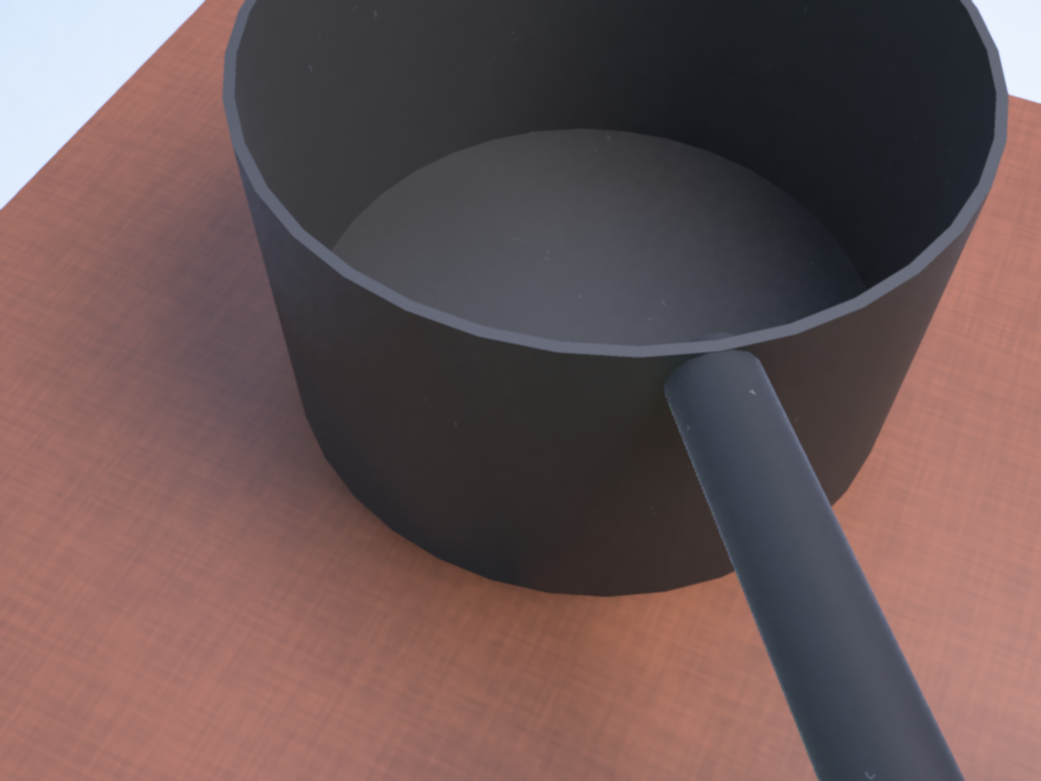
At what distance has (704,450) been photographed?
26.1cm

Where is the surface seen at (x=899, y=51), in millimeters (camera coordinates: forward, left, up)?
(380, -112, 100)

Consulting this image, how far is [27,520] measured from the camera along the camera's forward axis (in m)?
0.382

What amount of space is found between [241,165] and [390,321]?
5.8 centimetres

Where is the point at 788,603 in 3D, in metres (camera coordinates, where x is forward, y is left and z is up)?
(0.229, -0.048, -0.038)

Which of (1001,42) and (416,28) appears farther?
(1001,42)

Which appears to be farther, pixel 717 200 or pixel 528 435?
pixel 717 200

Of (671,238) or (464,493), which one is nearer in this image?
(464,493)

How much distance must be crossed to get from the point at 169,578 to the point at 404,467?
83 millimetres

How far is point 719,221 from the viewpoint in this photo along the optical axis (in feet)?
1.476

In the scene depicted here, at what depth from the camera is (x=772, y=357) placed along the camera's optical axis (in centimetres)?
28.2

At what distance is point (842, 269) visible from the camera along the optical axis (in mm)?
437

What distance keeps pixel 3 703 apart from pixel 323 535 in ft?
0.318

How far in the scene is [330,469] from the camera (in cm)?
39.3

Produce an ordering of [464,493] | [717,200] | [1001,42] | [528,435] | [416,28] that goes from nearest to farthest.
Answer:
1. [528,435]
2. [464,493]
3. [416,28]
4. [717,200]
5. [1001,42]

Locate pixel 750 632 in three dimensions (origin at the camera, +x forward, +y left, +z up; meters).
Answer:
(0.361, -0.065, -0.068)

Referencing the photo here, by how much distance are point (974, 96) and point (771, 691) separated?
16.8 cm

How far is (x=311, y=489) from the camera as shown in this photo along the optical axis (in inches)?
15.29

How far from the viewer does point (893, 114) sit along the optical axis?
1.285 feet

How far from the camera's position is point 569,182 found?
461mm

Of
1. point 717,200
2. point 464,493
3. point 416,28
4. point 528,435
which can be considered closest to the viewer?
point 528,435

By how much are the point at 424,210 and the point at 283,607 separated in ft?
0.511

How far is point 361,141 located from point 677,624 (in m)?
0.191
